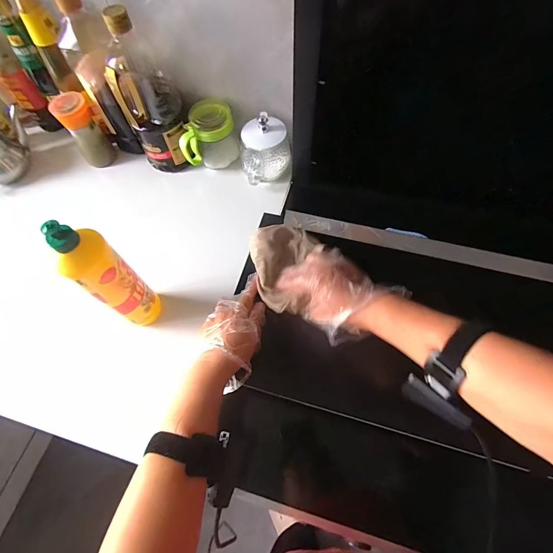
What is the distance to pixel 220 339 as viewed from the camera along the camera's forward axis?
38.3 cm

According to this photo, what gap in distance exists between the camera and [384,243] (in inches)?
19.47

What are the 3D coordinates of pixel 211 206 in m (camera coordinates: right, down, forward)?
(-0.132, -0.143, 0.647)

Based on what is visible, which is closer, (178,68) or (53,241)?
(53,241)

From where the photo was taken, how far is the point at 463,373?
0.299m

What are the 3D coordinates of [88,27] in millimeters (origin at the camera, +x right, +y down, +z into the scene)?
(-300, -398, 507)

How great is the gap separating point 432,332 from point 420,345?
1.9cm

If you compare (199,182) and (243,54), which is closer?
(243,54)

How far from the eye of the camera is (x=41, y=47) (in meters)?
0.540

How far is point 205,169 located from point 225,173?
0.142 feet

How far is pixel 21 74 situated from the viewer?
64.3cm

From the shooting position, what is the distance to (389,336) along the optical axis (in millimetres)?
350

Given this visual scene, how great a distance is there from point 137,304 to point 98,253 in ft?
0.367

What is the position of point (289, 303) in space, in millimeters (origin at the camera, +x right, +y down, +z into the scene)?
(17, 34, 408)

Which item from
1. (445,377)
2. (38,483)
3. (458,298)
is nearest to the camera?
(445,377)

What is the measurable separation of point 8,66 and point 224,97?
43.4cm

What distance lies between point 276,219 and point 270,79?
0.245 metres

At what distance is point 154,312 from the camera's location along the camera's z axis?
503mm

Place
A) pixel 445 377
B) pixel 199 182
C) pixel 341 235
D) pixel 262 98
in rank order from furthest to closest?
pixel 199 182, pixel 262 98, pixel 341 235, pixel 445 377

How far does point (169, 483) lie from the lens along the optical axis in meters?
0.280

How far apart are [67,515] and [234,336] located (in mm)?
1513

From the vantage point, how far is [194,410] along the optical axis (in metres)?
0.327

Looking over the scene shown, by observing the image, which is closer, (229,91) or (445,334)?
(445,334)
